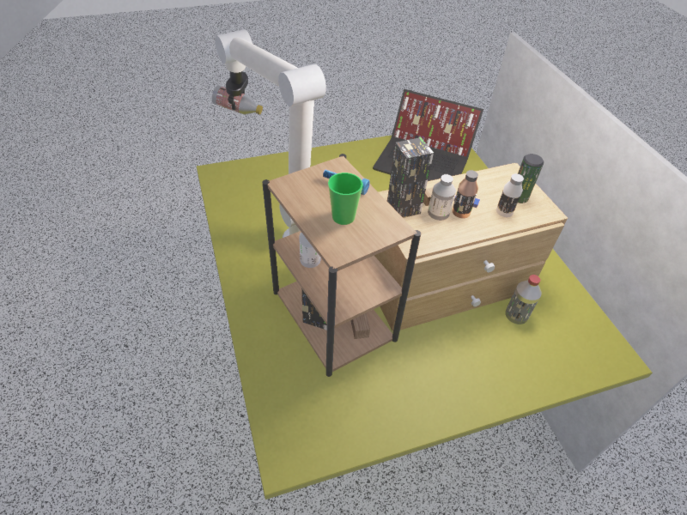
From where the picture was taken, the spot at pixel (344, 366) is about 139 cm away.
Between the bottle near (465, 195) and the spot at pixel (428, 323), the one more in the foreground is the bottle near (465, 195).
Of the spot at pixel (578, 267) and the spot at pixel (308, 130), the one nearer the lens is the spot at pixel (308, 130).
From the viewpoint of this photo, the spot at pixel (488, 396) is 135 cm away.
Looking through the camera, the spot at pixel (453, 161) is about 201 cm away.
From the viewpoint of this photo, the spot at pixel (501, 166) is 150 cm away.
